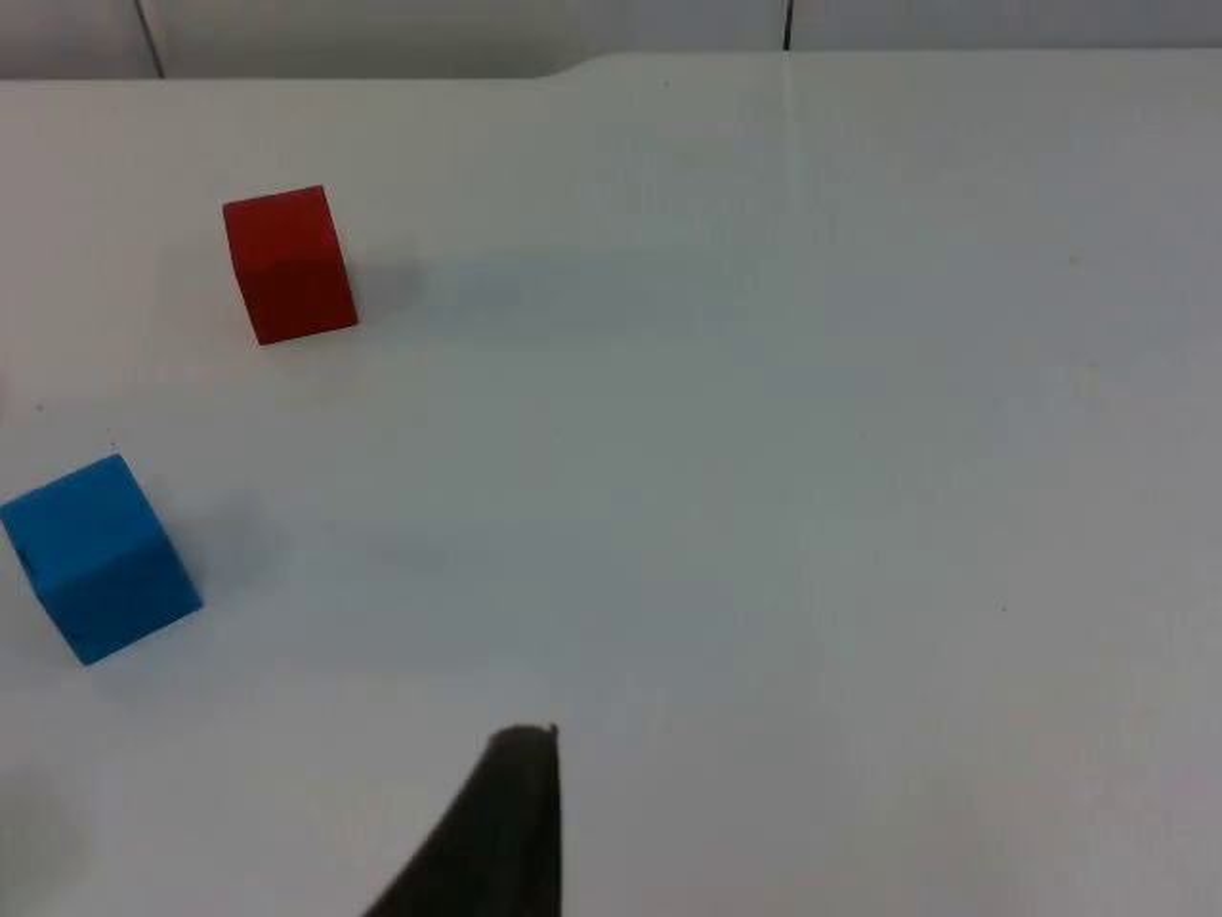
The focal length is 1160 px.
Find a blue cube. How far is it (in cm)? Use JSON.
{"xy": [102, 558], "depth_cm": 42.8}
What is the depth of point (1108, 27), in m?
0.729
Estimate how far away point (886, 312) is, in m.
0.573
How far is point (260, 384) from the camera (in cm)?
55.1
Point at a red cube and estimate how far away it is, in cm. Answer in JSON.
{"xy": [289, 264], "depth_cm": 53.6}
